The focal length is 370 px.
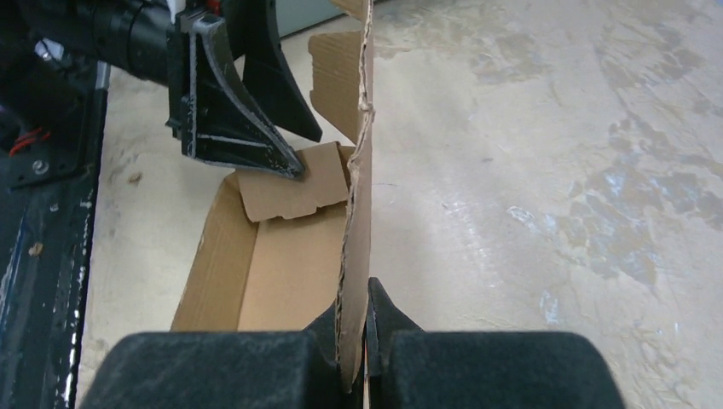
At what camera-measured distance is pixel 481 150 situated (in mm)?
346

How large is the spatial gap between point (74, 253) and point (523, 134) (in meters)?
0.428

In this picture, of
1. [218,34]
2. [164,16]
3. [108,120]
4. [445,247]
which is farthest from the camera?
[108,120]

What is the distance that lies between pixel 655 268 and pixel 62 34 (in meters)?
0.453

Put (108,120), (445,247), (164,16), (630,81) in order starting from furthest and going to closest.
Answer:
(108,120), (630,81), (445,247), (164,16)

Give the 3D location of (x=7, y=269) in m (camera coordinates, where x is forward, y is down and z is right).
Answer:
(0.325, 0.053, -0.321)

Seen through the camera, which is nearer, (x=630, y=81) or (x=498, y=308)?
(x=498, y=308)

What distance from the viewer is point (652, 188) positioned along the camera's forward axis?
31.0cm

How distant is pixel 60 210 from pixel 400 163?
1.089ft

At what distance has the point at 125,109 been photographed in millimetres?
421

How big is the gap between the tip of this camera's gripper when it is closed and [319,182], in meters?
0.157

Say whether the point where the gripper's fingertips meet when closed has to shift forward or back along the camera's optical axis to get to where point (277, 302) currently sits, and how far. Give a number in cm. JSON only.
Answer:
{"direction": "forward", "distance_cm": 13.2}

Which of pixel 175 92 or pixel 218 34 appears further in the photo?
pixel 175 92

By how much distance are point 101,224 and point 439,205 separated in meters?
0.315

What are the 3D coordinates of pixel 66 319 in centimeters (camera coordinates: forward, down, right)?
(30.1, 9.0, -24.8)

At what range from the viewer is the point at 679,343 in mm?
252

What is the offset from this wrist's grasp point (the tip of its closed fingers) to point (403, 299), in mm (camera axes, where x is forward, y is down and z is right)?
(137, 43, 29)

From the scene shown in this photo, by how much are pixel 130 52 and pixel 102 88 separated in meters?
0.255

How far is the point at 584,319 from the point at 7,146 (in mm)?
569

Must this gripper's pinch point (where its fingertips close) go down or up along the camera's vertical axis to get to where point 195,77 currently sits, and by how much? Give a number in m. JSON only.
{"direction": "up", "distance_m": 0.108}

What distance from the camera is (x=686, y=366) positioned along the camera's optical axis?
245mm

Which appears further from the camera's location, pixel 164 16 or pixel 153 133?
pixel 153 133

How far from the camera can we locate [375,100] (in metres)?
0.390

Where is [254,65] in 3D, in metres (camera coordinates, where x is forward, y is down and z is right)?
(0.284, -0.111, -0.088)

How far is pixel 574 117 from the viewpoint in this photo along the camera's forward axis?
13.97 inches

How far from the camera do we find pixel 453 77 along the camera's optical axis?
1.296 feet

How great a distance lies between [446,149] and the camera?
0.350 meters
